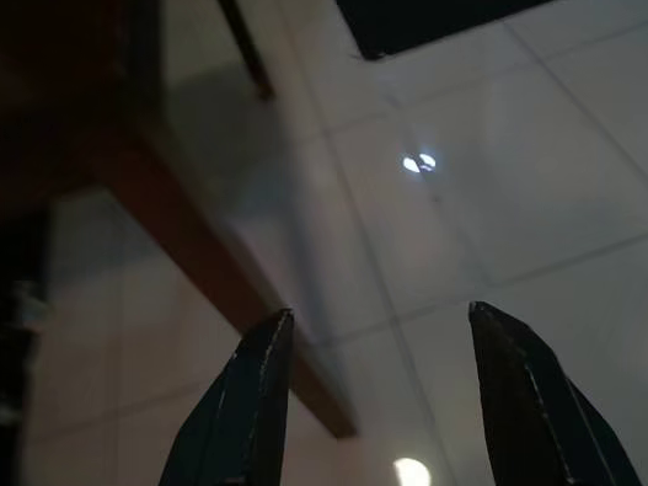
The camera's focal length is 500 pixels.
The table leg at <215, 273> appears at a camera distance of 36.4 cm.
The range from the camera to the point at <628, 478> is 6.6 cm.
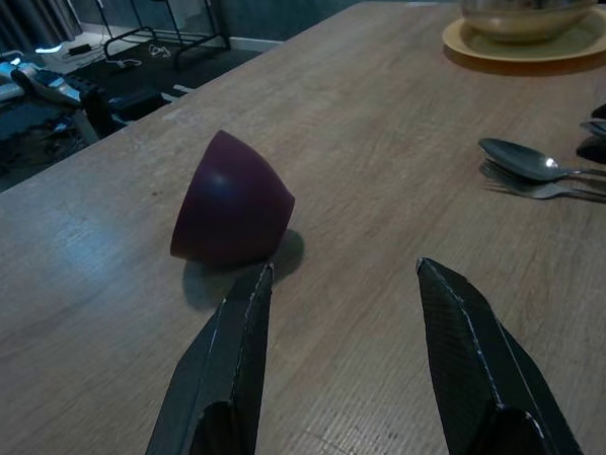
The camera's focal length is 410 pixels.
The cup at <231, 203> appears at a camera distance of 22.8 cm.
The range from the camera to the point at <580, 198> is 25.8 cm.
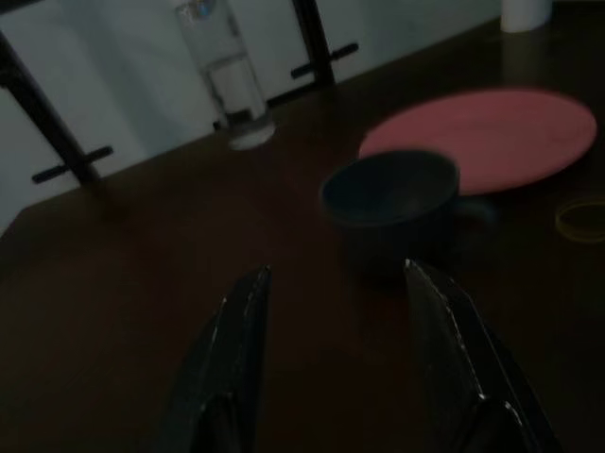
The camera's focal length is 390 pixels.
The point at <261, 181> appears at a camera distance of 48.8 cm.
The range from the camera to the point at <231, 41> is 52.1 cm.
